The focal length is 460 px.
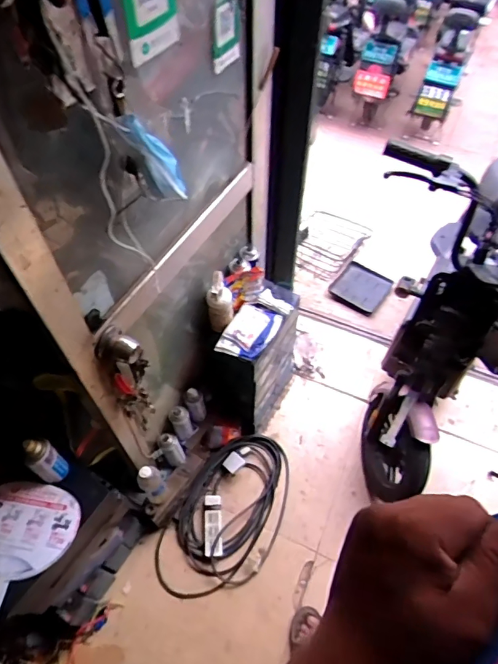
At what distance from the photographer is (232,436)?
1.69 metres

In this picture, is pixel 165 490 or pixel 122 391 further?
pixel 165 490

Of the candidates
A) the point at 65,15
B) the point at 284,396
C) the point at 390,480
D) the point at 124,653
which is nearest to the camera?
the point at 65,15

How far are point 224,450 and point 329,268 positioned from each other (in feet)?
3.82

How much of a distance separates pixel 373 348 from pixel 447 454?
55.4cm

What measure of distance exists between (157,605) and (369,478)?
809 millimetres

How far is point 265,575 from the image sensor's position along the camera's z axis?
1.46 metres

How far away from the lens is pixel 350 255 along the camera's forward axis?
7.670 feet

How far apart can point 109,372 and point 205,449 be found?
0.83 meters

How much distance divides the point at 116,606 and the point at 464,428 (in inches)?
56.21

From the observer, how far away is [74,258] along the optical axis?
85.5cm

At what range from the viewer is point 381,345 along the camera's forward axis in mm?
2134

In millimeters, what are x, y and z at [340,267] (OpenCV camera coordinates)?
(477, -333, 2367)

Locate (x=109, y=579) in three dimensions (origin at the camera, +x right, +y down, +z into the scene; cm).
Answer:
(-44.0, 78.2, 144.2)

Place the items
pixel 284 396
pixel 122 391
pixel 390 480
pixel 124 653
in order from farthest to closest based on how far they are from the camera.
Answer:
pixel 284 396
pixel 390 480
pixel 124 653
pixel 122 391

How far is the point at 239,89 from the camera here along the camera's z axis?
3.449 ft

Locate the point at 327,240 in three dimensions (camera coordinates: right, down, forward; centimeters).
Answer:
(41.7, -48.6, 242.9)

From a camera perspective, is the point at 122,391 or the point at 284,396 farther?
the point at 284,396

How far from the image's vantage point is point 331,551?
1.53 m

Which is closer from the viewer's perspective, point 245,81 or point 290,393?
point 245,81

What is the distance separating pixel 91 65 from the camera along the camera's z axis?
632 millimetres

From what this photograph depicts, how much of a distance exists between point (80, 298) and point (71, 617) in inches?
38.21

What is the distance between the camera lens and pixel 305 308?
2193mm
